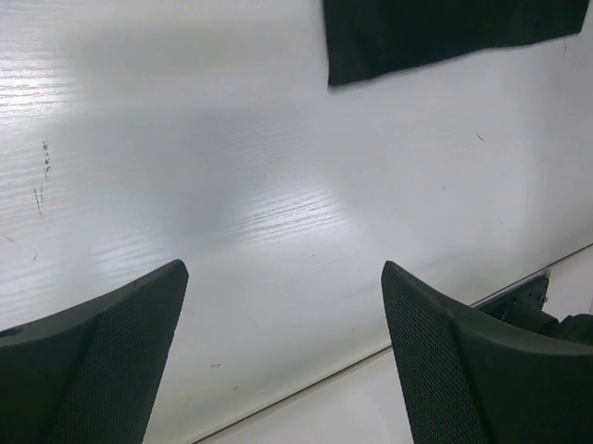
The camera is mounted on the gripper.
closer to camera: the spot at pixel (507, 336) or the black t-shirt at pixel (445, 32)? the spot at pixel (507, 336)
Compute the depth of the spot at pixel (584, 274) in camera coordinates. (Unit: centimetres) 67.2 cm
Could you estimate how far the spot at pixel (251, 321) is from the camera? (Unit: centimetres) 34.3 cm
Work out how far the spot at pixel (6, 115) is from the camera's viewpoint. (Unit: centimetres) 20.8 cm
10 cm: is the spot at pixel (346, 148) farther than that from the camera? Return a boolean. true
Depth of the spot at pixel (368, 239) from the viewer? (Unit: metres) 0.378 m
